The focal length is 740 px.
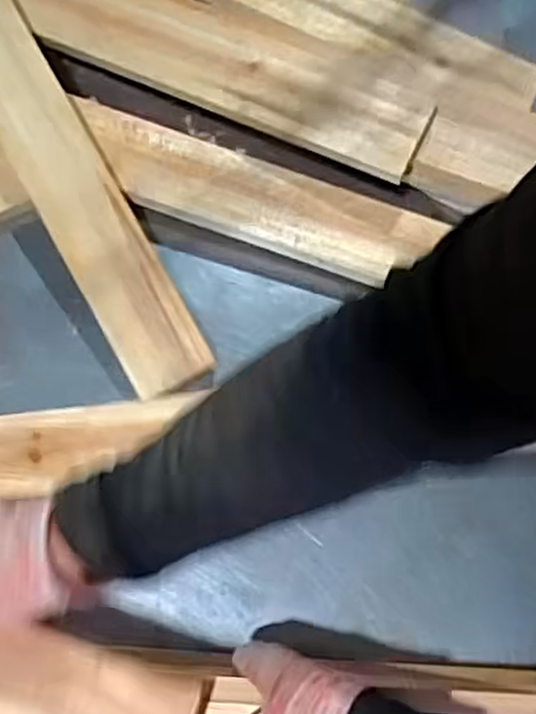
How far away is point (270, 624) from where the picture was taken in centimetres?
48.0

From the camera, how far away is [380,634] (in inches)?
19.14

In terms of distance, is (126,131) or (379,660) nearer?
(379,660)

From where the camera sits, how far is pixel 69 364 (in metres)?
0.534

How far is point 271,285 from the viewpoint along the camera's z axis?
22.11 inches

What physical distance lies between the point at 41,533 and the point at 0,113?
0.333m

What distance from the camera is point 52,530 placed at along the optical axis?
1.171ft

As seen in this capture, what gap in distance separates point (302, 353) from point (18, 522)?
0.169m

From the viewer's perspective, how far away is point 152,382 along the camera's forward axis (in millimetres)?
516

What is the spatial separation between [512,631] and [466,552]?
0.058 metres

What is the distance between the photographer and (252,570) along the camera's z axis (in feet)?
1.624

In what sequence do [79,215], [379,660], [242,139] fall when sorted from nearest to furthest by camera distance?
1. [379,660]
2. [79,215]
3. [242,139]

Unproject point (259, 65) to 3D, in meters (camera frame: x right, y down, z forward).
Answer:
(-0.008, -0.209, 0.556)

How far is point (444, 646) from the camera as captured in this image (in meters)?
0.486

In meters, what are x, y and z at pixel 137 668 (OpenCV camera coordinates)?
(-0.070, 0.169, 0.382)

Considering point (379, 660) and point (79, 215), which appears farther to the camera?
point (79, 215)

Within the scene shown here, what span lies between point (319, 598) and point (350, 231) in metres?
0.261

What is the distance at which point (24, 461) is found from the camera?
0.490 m

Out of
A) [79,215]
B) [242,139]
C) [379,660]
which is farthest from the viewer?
[242,139]

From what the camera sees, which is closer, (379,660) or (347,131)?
(379,660)

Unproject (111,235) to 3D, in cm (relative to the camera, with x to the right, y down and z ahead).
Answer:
(-11.4, -8.7, 53.6)

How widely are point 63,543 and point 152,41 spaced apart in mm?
387

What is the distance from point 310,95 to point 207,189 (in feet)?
0.318
